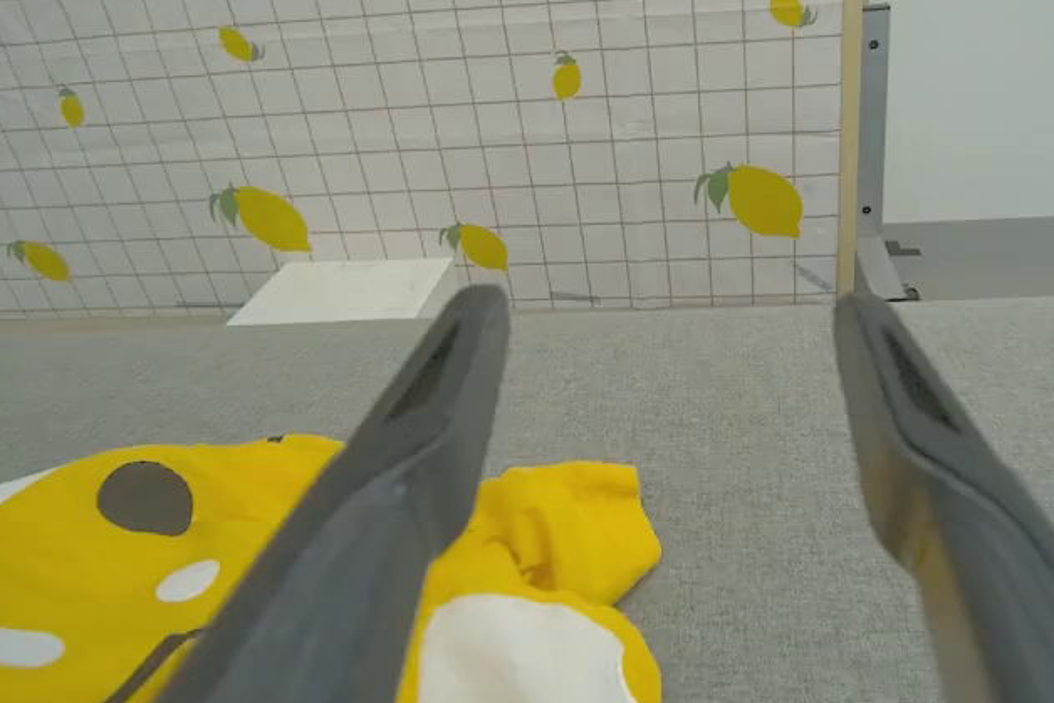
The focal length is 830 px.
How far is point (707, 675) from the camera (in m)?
0.240
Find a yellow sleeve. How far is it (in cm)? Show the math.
Position in the image: (564, 519)
Edges: (500, 543), (650, 525)
Span in pixels = sqrt((650 - 500)**2 + (543 - 525)**2) = 151 px
Real span ~ 5.2 cm
Depth = focal length * real span / span in pixels = 830 * 5.2 / 151 = 28.6 cm
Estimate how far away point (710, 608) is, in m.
0.261
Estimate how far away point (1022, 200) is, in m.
1.063
